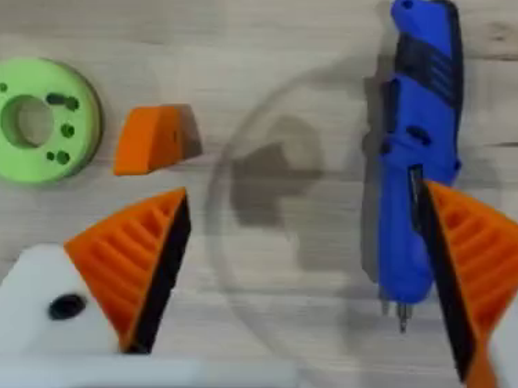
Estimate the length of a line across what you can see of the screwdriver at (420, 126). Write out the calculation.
True span ≈ 20.4 cm
Opposite edges: (412, 307), (426, 0)
Span in pixels = sqrt((426 - 412)^2 + (307 - 0)^2) = 307 px
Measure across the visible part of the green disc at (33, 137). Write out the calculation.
True span ≈ 8.6 cm
Opposite edges: (33, 58), (33, 182)
Span in pixels = 182 - 58 = 124 px
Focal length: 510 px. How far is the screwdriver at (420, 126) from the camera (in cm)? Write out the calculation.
Depth = focal length * true span / span in pixels = 510 * 20.4 / 307 = 33.9 cm
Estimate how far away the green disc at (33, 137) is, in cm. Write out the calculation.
Depth = focal length * true span / span in pixels = 510 * 8.6 / 124 = 35.4 cm
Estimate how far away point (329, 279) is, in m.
0.38
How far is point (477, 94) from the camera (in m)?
0.36
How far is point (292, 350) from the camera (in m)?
0.39
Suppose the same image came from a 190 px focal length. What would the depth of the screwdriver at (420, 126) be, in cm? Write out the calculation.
Depth = focal length * true span / span in pixels = 190 * 20.4 / 307 = 12.6 cm
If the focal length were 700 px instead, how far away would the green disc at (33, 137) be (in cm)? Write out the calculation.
Depth = focal length * true span / span in pixels = 700 * 8.6 / 124 = 48.5 cm
